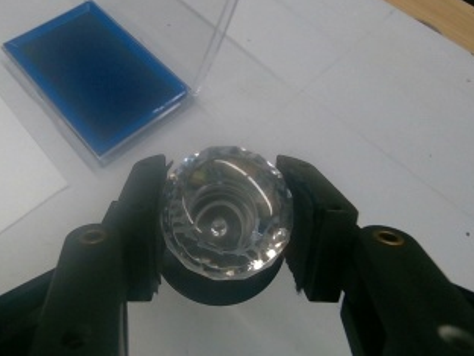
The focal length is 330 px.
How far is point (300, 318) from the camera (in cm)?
19.6
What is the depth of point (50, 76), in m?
0.25
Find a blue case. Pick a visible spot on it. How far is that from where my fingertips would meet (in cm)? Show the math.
Where the fingertips would meet: pixel (219, 192), depth ≈ 11.2 cm
Blue case: pixel (110, 87), depth ≈ 24.9 cm
Forward = object depth - fingertip depth = 24.9 - 11.2 = 13.7 cm
Right of the fingertips ≈ -7.2 cm
Down from the fingertips ≈ -7.1 cm
Total distance = sqrt(forward^2 + right^2 + down^2) = sqrt(13.7^2 + (-7.2)^2 + (-7.1)^2) = 17.0 cm
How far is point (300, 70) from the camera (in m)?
0.28
